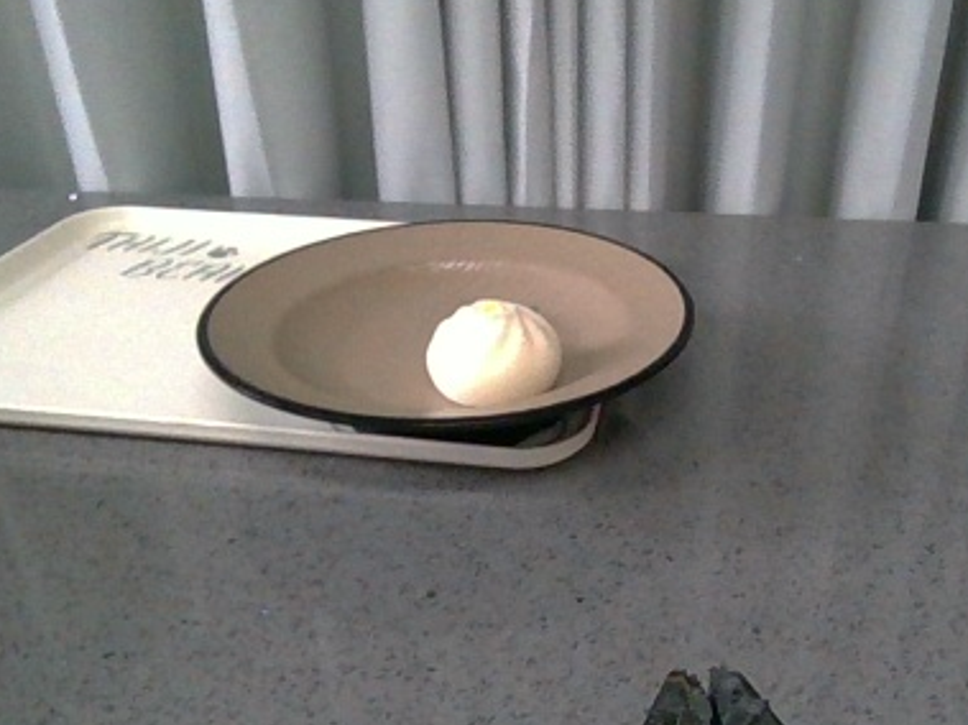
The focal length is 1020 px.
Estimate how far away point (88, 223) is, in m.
0.668
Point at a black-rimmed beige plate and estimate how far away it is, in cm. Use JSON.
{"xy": [333, 315], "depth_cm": 50.9}
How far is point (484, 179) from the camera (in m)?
0.733
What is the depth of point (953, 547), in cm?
40.4
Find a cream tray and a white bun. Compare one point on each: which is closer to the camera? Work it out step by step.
Cream tray: at (8, 320), depth ≈ 55.7 cm
White bun: at (494, 351), depth ≈ 42.6 cm
Compare the depths: 42.6 < 55.7
Answer: white bun
